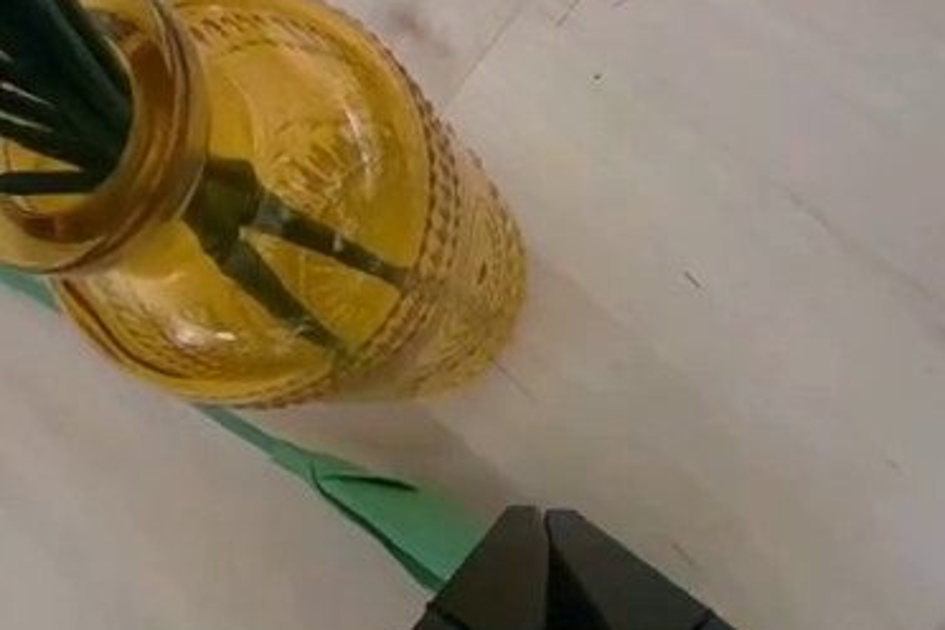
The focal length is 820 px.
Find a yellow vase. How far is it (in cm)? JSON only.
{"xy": [331, 288], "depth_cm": 11.0}
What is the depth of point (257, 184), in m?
0.100
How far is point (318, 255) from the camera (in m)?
0.107
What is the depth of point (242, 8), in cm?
10.7
